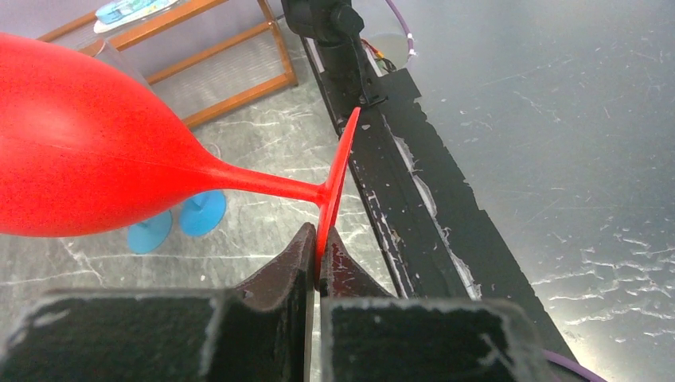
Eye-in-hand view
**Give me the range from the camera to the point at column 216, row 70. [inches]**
25.5

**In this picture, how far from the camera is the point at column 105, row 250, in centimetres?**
50.3

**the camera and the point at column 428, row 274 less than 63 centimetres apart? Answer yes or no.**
Yes.

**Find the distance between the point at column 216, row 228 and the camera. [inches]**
18.3

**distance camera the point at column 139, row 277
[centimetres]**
46.1

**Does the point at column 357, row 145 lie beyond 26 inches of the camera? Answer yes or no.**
No.

